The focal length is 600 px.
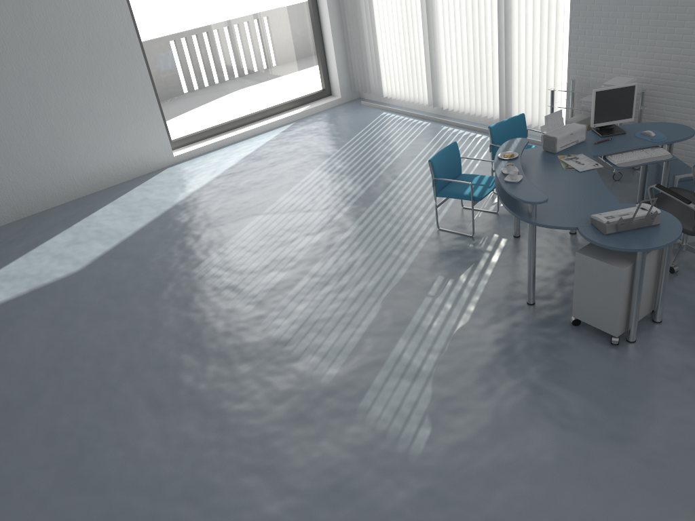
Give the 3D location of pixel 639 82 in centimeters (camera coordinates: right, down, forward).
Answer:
(291, -177, 599)

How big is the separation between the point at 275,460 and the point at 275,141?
5.99 meters

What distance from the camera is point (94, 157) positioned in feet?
25.9

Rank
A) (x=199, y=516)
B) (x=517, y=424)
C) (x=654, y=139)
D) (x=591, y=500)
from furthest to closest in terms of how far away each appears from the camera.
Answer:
(x=654, y=139)
(x=517, y=424)
(x=199, y=516)
(x=591, y=500)

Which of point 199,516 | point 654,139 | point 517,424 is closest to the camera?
point 199,516

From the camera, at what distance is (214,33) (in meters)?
8.66

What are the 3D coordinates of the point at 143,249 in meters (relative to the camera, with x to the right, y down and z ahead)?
(-2.15, -0.11, 6.35)

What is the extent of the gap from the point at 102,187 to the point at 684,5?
6992 millimetres

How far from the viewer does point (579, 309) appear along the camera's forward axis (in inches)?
165

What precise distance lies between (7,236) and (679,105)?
7.48 m

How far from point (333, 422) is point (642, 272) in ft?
7.10

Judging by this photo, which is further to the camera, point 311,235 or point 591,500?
point 311,235

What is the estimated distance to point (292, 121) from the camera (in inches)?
375

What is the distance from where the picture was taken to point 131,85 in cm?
789

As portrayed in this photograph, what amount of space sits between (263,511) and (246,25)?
7467mm

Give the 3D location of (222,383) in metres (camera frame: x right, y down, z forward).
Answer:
(-0.90, 0.88, 4.31)

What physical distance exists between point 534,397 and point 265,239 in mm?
3298

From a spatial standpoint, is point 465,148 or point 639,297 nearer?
point 639,297

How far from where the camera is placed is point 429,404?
384cm

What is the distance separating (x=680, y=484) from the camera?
10.2ft

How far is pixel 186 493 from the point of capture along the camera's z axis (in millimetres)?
3509

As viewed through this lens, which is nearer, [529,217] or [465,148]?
[529,217]

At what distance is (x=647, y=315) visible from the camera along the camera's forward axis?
4.29 meters
